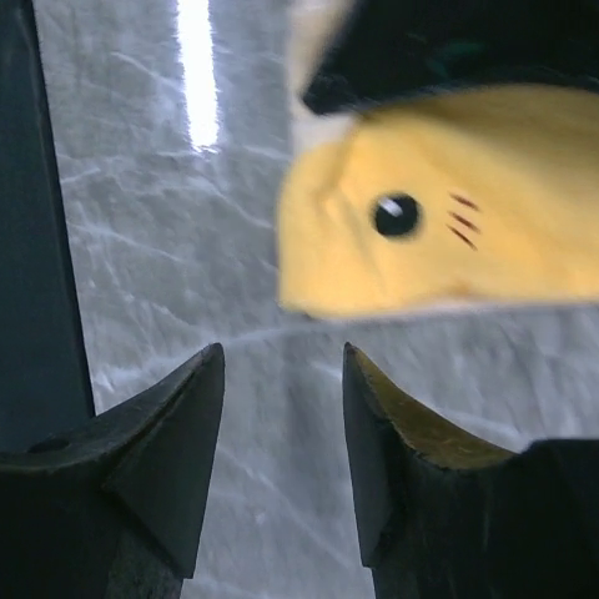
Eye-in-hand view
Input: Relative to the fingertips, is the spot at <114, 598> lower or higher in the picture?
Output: lower
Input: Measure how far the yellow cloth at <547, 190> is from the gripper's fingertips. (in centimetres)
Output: 12.2
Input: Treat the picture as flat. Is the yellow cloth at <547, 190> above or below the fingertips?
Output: above
